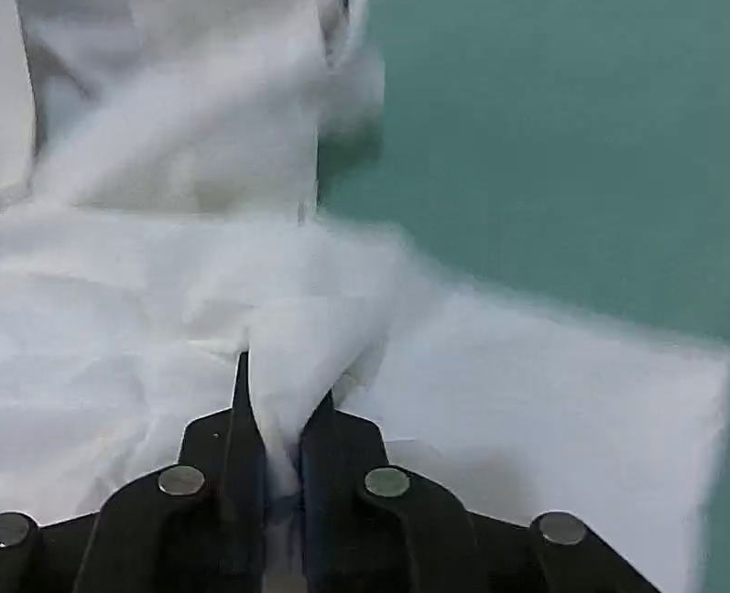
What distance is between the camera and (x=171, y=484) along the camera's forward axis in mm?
80

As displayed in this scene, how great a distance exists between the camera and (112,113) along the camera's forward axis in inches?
5.86

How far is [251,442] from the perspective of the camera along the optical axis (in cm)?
9.5

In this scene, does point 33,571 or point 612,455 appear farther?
point 612,455

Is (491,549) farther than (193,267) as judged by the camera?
No

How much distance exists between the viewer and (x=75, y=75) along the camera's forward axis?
16.0 cm

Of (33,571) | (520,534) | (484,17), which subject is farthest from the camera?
(484,17)

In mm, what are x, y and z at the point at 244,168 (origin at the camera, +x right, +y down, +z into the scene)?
(-32, -34, 145)

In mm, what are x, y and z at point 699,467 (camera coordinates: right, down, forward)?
(97, 51, 136)

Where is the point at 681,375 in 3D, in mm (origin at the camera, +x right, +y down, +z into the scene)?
(94, 25, 147)

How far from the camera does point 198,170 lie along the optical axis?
0.469 feet

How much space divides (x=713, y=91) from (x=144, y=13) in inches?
8.98

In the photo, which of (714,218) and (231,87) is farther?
(714,218)

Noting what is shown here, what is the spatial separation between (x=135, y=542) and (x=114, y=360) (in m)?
0.07

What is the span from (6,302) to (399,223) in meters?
0.12

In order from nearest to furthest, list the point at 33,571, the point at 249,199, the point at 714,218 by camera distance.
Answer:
the point at 33,571 < the point at 249,199 < the point at 714,218

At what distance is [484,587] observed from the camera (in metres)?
0.06

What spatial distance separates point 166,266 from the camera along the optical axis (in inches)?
5.62

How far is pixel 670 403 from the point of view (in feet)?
0.47

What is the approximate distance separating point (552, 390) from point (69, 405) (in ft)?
0.41

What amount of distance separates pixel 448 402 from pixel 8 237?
0.13 metres

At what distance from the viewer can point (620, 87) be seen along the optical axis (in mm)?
197
